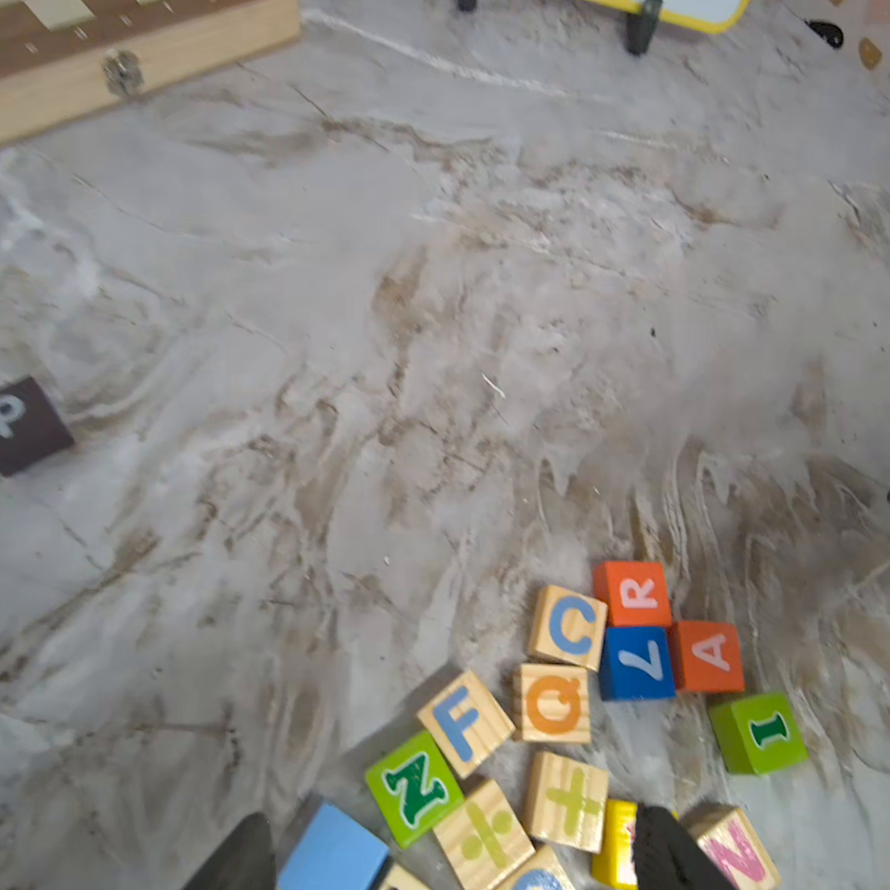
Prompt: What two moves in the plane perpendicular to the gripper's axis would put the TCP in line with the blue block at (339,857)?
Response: 0.044 meters to the left, 0.105 meters down

